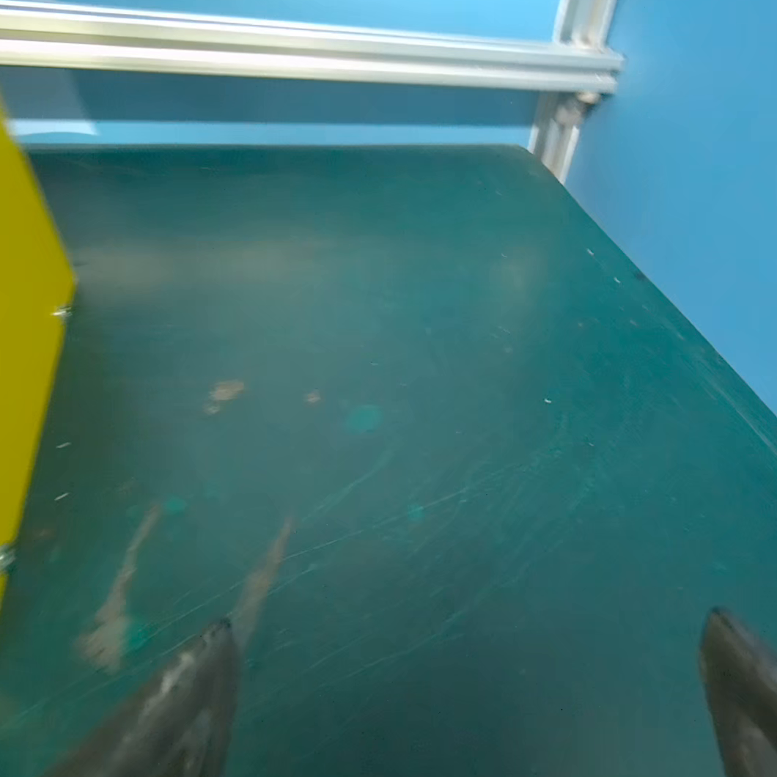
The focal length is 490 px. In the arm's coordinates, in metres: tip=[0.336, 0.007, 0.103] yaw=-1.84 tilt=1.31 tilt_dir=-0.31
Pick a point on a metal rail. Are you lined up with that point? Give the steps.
Metal rail: at (26, 34)
Spot straight below the gripper: (412, 763)
Offset right in the picture ~ -0.269 m
Offset up in the picture ~ 0.321 m
Picture right, in the arm's axes = (cos(yaw), sin(yaw)) = (cos(-1.84), sin(-1.84)) = (-0.266, -0.964)
Picture up, in the arm's axes = (-sin(yaw), cos(yaw)) = (0.964, -0.266)
Move = offset right * picture right + offset up * picture up = -0.269 * (-0.266, -0.964) + 0.321 * (0.964, -0.266) = (0.381, 0.174) m
Goal = tip + move = (0.336, 0.007) + (0.381, 0.174) = (0.717, 0.181) m
Distance to move = sqrt(0.381**2 + 0.174**2) = 0.419 m
Lined up (within 0.02 m)? 0.419 >= 0.02, so no
